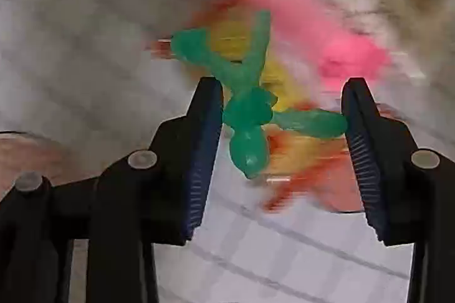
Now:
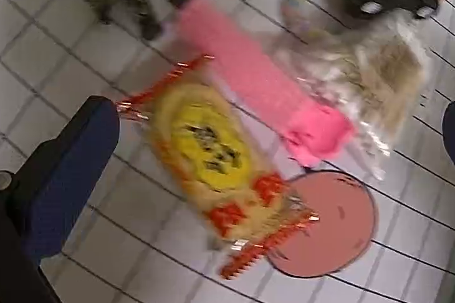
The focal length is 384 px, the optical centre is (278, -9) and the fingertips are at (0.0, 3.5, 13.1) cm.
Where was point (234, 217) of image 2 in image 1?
[277, 149]
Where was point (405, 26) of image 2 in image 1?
out of view
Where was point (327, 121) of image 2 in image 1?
[362, 49]
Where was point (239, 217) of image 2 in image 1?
[282, 149]
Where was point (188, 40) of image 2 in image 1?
out of view
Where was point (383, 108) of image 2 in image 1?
[415, 36]
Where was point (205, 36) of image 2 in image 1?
out of view
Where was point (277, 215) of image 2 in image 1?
[318, 144]
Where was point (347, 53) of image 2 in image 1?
out of view
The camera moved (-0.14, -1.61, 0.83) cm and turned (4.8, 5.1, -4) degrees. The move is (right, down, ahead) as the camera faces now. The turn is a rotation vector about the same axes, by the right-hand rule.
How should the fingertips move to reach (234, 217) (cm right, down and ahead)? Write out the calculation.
Match in image 1: (277, 149)
Lens distortion: too large to triangulate
Estimated depth: about 14.5 cm
Right of the camera: about -1.9 cm
Down from the camera: about 9.8 cm
From the fingertips = (right, down, depth) - fingertips = (-1.9, 9.8, 14.5) - (0.0, 3.5, 13.1) = (-1.9, 6.3, 1.4) cm
Would closing now pinch that exact spot? no
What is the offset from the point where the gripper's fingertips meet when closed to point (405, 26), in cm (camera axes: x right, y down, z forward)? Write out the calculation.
Match in image 1: out of view, so can't triangulate
Estimated depth: about 21.5 cm
Right of the camera: about 7.4 cm
Down from the camera: about 2.0 cm
From the fingertips = (right, down, depth) - fingertips = (7.4, 2.0, 21.5) - (0.0, 3.5, 13.1) = (7.4, -1.5, 8.4) cm
Would closing now pinch that exact spot? no
